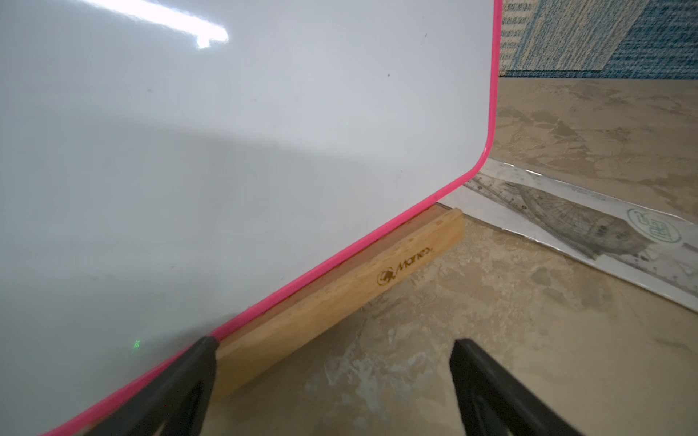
Projected onto the approach axis, the distance from the fingertips to the wooden block near x=340, y=290 comes to 0.9 inches.
To face the wooden block near x=340, y=290 head-on, the hand should translate 0.0 inches right and 0.2 inches up.
